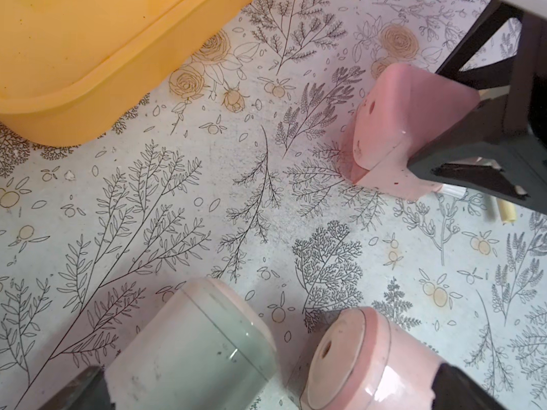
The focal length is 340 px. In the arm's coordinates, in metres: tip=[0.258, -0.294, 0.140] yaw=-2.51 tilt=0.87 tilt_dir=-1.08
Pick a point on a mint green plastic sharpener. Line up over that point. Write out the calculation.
Mint green plastic sharpener: at (191, 360)
Going straight down, the gripper lands at: (261, 362)
Offset right in the image ~ -0.026 m
Offset up in the image ~ 0.002 m
Image right, in the arm's axes = (cos(yaw), sin(yaw)) = (cos(-2.51), sin(-2.51)) = (-0.807, -0.590)
Image up, in the arm's axes = (-sin(yaw), cos(yaw)) = (0.590, -0.807)
Move = offset right * image right + offset up * image up = -0.026 * (-0.807, -0.590) + 0.002 * (0.590, -0.807) = (0.022, 0.014) m
New position = tip + move = (0.258, -0.294) + (0.022, 0.014) = (0.280, -0.280) m
Length of the move = sqrt(0.022**2 + 0.014**2) = 0.026 m
Lined up already (within 0.02 m)? 0.026 >= 0.02, so no
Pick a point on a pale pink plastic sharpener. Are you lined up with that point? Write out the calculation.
Pale pink plastic sharpener: at (361, 375)
Going straight down, the gripper lands at: (261, 362)
Offset right in the image ~ 0.039 m
Offset up in the image ~ -0.005 m
Image right, in the arm's axes = (cos(yaw), sin(yaw)) = (cos(-2.51), sin(-2.51)) = (-0.807, -0.590)
Image up, in the arm's axes = (-sin(yaw), cos(yaw)) = (0.590, -0.807)
Move = offset right * image right + offset up * image up = 0.039 * (-0.807, -0.590) + (-0.005) * (0.590, -0.807) = (-0.034, -0.019) m
New position = tip + move = (0.258, -0.294) + (-0.034, -0.019) = (0.224, -0.313) m
Length of the move = sqrt((-0.034)**2 + (-0.019)**2) = 0.039 m
Lined up (within 0.02 m)? 0.039 >= 0.02, so no
